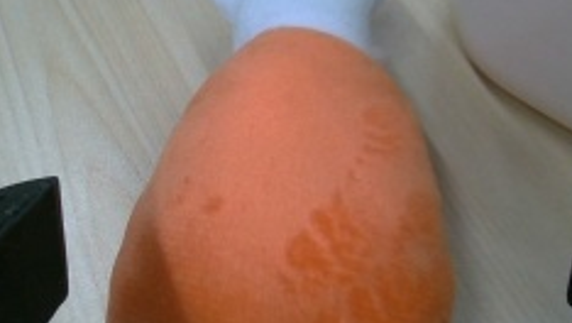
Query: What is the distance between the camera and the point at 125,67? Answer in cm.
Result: 17.3
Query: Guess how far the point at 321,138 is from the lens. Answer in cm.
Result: 11.1
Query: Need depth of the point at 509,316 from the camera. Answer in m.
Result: 0.146
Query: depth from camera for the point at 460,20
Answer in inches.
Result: 6.6
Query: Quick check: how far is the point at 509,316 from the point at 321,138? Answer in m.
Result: 0.079
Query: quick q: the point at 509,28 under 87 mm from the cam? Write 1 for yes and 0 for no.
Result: 0
